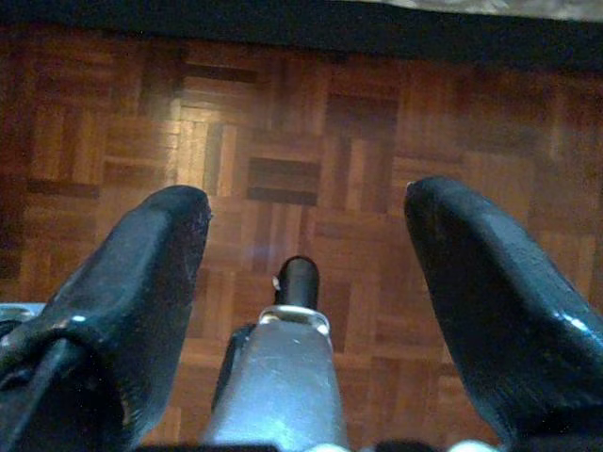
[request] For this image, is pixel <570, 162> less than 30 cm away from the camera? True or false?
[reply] False
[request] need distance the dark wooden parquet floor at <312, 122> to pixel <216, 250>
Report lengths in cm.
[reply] 28.7
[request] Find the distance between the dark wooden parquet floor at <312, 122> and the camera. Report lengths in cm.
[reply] 67.3
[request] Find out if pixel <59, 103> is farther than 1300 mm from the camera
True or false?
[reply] False
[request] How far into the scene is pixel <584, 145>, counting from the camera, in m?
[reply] 0.684
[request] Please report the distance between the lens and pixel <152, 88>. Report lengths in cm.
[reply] 66.8
